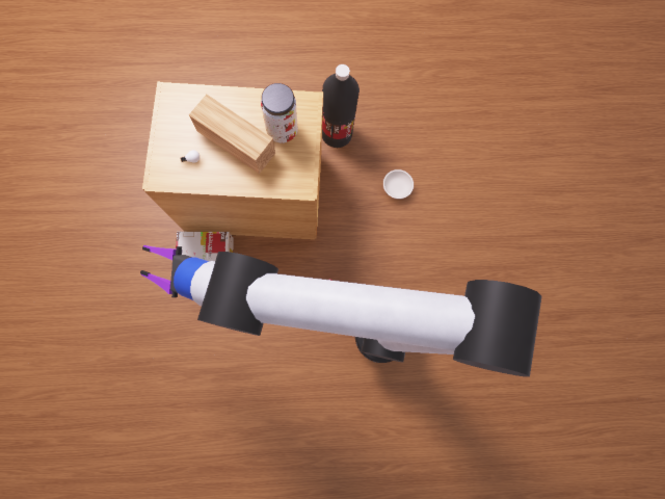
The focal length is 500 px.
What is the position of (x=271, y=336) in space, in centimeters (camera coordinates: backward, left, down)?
(-128.2, 15.6, 22.2)

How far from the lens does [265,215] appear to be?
1.144 metres

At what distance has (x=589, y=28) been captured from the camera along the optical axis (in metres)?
1.517

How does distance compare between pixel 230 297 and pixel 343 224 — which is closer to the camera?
pixel 230 297

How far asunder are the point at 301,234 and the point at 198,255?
264 mm

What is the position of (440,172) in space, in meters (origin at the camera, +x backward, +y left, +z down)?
(-1.397, -0.300, -0.216)

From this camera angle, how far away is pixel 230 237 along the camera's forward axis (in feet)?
4.208

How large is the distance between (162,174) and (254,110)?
0.232 metres

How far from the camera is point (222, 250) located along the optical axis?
125.7 centimetres

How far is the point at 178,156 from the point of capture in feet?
3.389

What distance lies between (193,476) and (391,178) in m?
0.908

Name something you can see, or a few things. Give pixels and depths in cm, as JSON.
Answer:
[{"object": "box", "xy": [205, 243], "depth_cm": 125.9}, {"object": "bottle", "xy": [339, 107], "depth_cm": 118.2}, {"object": "block", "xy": [233, 133], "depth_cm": 97.2}, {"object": "jar", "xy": [280, 112], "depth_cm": 92.3}]

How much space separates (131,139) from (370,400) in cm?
95.3

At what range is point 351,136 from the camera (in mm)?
1399

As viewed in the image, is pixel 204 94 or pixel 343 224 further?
pixel 343 224

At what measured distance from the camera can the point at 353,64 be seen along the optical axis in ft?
4.798

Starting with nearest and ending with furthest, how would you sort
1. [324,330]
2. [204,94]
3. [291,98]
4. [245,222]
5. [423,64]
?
[324,330]
[291,98]
[204,94]
[245,222]
[423,64]

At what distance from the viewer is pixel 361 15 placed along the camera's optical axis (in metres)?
1.500
